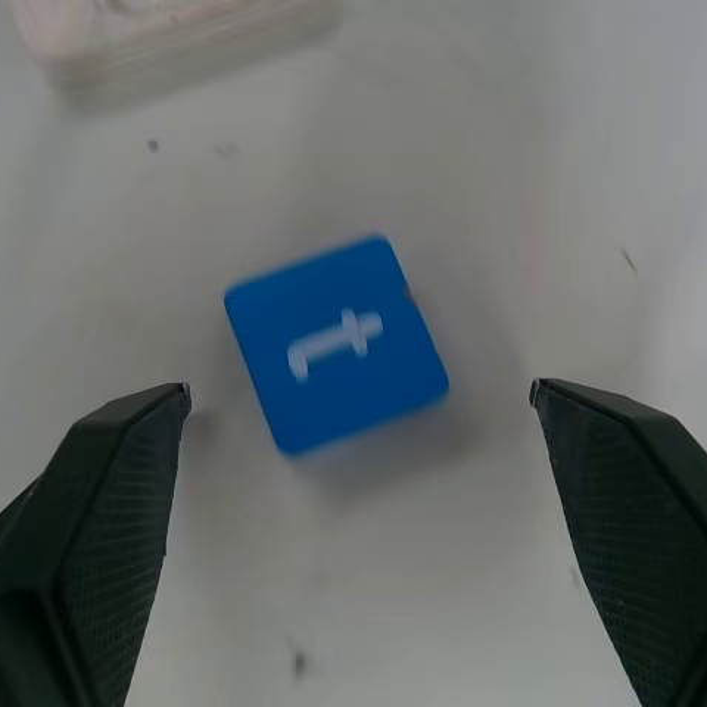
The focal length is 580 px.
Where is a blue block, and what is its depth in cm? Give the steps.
Location: (335, 339)
Endpoints: (250, 375), (419, 313)
Size in pixels = sqrt((419 - 250)^2 + (375 - 313)^2) = 180 px
Physical size: about 3.4 cm
Distance = focal length * physical size / size in pixels = 580 * 3.4 / 180 = 11.0 cm
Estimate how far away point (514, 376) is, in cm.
12.2
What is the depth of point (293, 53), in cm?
14.3
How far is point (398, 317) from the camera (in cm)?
11.0
